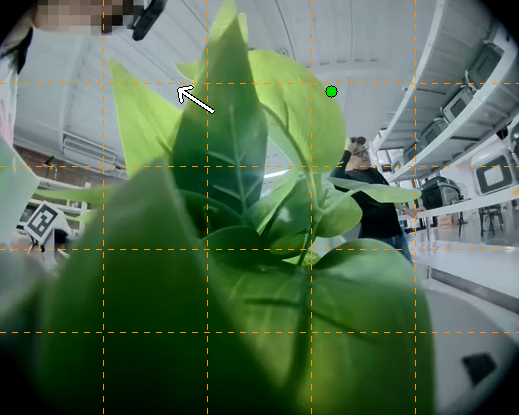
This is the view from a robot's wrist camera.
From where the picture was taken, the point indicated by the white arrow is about 4.6 ft away.
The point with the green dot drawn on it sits 5.3 ft from the camera.
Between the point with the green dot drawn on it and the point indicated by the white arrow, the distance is 7.8 ft.
